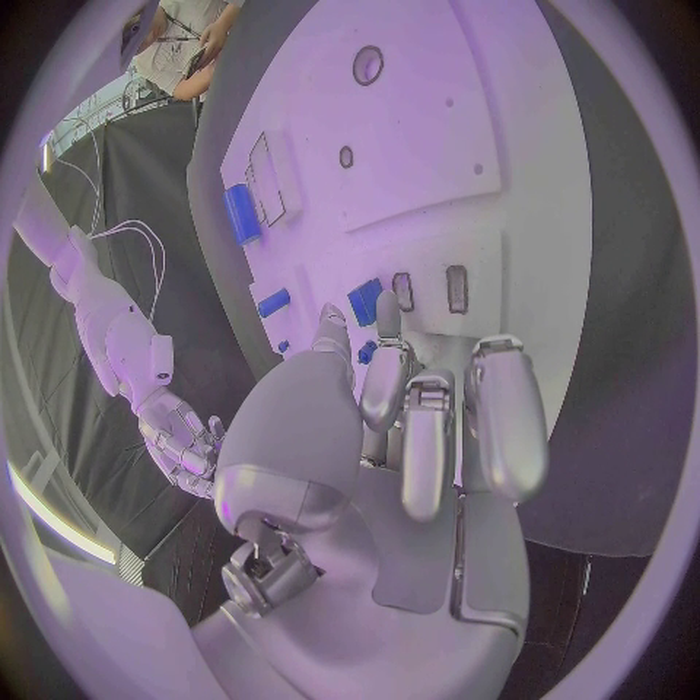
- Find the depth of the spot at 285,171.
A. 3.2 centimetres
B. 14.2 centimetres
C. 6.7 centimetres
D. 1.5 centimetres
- B
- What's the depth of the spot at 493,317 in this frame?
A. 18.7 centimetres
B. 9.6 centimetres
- B
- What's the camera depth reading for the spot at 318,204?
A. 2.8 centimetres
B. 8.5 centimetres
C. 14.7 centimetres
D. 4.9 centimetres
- C
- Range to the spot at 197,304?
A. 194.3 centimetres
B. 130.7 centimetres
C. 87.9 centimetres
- C
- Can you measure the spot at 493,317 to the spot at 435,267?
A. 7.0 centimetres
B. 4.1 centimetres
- B
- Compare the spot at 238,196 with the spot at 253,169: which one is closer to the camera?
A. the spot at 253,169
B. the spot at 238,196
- A
